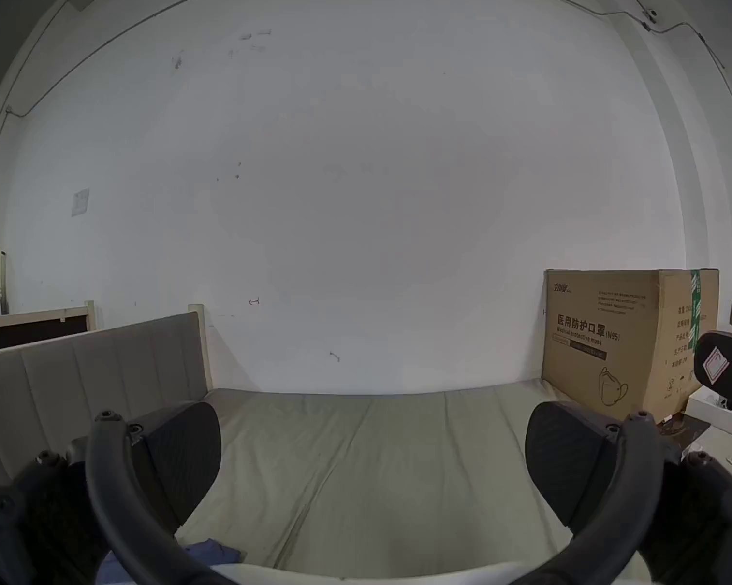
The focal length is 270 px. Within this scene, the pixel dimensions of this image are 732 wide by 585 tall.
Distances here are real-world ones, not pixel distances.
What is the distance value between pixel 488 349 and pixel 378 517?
0.834m

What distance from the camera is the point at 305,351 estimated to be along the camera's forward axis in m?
1.101

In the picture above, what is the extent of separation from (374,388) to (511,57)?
1.791m

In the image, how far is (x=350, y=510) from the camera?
0.463m

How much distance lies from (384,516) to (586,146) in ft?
5.592

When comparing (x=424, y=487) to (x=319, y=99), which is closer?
(x=424, y=487)

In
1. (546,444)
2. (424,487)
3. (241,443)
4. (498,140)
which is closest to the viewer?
(546,444)

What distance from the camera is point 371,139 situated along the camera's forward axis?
1033 millimetres

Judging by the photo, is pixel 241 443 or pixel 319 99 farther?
pixel 319 99

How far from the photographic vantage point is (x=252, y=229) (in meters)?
1.076

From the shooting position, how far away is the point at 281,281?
42.80 inches

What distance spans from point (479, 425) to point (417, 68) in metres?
1.505

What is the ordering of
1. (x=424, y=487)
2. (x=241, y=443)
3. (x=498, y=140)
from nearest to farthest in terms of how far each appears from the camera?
1. (x=424, y=487)
2. (x=241, y=443)
3. (x=498, y=140)

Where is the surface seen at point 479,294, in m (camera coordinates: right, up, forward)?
(0.466, -0.014, 1.066)

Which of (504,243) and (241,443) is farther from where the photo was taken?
(504,243)

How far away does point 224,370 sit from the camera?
112.0 centimetres

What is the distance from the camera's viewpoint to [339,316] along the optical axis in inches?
42.82

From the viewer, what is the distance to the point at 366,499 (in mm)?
499

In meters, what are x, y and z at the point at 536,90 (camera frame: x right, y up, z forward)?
(0.869, 1.020, 0.958)

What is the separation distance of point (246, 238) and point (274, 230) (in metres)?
0.133

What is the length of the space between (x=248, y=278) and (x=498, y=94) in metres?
1.430

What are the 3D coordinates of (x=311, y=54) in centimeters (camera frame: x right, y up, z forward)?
(-28.3, 117.4, 100.3)

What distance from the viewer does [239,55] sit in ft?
3.309
